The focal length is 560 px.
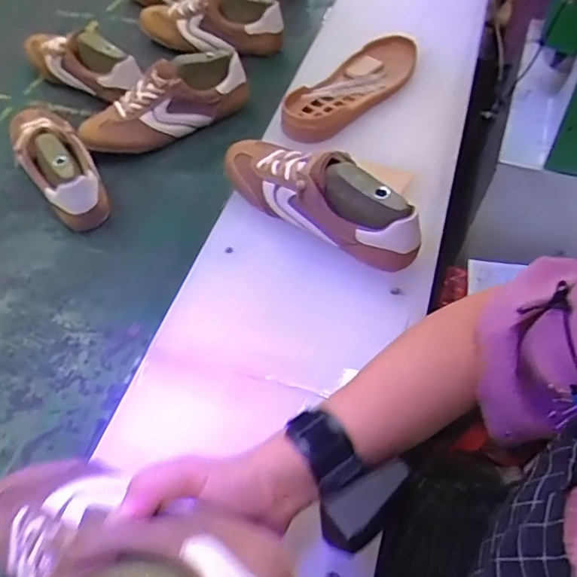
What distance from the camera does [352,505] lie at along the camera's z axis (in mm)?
357

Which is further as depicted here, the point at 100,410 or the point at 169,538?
the point at 100,410

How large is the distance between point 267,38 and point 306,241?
1.592ft

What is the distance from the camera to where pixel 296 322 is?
54.2 centimetres

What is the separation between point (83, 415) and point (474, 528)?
1.371 ft

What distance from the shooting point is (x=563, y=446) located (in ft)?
0.98

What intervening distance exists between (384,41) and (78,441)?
2.235 feet

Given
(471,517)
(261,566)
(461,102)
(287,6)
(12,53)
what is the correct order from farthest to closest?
(12,53) > (287,6) > (461,102) > (471,517) > (261,566)

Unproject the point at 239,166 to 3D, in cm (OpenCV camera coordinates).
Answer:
(-5.6, -13.9, 63.6)

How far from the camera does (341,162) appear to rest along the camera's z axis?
54.9cm

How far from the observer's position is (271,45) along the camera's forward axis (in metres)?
0.94

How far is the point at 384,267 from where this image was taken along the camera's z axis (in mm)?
560

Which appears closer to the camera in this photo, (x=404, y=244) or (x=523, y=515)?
(x=523, y=515)

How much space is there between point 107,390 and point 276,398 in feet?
0.59

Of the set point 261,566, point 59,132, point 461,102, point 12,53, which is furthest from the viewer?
point 12,53

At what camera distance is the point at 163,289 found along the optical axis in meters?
0.66

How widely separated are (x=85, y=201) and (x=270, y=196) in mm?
236

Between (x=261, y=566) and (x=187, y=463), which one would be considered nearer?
(x=261, y=566)

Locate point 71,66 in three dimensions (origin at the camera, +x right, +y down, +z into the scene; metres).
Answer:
(-0.340, -0.348, 0.873)

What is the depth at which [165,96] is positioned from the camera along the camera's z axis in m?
0.79

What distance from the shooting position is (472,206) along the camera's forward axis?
132.7 centimetres

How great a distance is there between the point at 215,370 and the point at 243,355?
0.03 metres

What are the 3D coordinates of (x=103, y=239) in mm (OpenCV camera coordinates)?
(-235, -62, 707)
